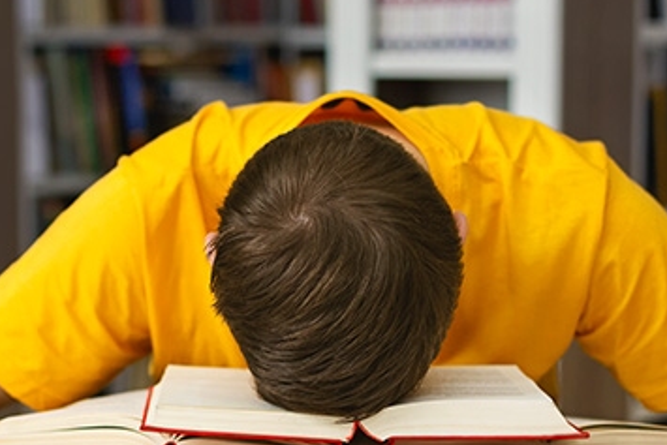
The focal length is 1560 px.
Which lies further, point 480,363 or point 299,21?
point 299,21

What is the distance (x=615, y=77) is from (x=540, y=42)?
8.8 inches

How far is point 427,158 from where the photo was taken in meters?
1.44

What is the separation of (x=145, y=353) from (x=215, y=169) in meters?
0.20

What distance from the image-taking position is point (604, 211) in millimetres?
1452

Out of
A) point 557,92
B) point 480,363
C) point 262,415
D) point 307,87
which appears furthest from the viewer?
point 307,87

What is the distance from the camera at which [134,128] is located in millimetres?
4324

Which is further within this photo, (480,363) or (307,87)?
(307,87)

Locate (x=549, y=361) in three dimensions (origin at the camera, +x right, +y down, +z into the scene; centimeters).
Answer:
(21, 13, 150)

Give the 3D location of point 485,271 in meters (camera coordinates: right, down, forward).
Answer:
(0.14, 0.05, 1.45)

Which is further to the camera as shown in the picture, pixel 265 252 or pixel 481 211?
pixel 481 211

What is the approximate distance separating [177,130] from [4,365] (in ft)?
0.89

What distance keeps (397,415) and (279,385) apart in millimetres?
85

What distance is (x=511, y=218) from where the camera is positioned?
1.46m

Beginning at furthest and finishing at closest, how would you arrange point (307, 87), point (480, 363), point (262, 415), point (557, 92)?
point (307, 87) > point (557, 92) > point (480, 363) > point (262, 415)

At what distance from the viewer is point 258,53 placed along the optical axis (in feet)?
16.1

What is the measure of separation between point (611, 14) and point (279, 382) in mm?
2080

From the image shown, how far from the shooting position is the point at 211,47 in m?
4.73

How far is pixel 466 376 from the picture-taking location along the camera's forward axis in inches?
44.8

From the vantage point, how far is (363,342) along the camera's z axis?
1013 mm

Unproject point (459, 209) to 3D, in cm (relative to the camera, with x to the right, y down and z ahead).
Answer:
(12, -1, 143)

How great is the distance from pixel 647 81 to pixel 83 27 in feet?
5.13

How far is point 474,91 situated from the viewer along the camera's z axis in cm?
301
